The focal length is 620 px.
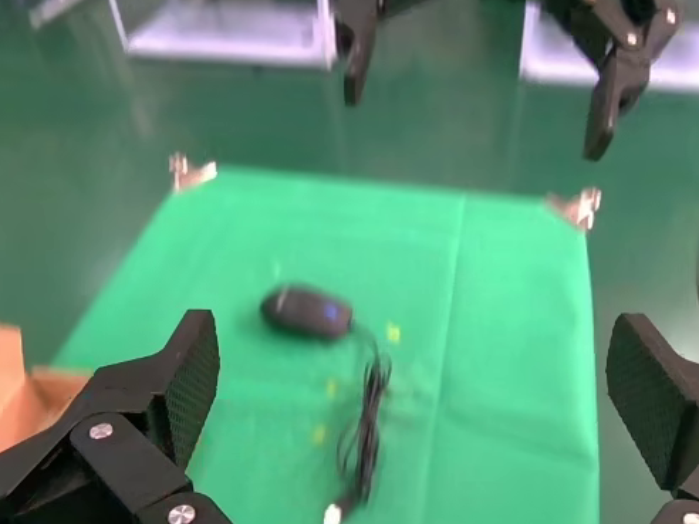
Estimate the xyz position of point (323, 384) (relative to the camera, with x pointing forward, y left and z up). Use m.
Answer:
(0.629, 0.026, -0.125)

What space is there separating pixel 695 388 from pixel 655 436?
17 millimetres

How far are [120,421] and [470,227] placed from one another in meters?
0.707

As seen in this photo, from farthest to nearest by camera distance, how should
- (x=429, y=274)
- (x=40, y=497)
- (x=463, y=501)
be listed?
(x=429, y=274)
(x=463, y=501)
(x=40, y=497)

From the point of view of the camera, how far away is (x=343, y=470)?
557mm

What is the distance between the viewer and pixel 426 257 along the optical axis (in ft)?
2.466

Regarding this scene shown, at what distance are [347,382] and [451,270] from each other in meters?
0.198

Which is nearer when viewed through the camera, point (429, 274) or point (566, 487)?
point (566, 487)

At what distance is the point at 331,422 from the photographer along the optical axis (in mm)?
597

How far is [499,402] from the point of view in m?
0.600

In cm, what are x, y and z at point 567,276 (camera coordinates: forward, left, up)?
(71.6, -25.7, -1.7)

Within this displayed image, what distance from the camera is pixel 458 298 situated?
701mm

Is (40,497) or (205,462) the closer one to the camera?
(40,497)

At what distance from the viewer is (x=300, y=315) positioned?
2.159ft

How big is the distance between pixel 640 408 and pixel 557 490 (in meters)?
0.446

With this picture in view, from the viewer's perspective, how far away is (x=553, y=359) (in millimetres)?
634

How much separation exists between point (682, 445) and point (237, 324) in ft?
1.991

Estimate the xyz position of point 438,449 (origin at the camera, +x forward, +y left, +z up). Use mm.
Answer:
(568, -84, -176)

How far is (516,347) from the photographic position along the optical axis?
646 millimetres

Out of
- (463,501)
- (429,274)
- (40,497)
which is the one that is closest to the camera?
(40,497)

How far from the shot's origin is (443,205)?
81.9 centimetres

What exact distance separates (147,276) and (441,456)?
1.356ft
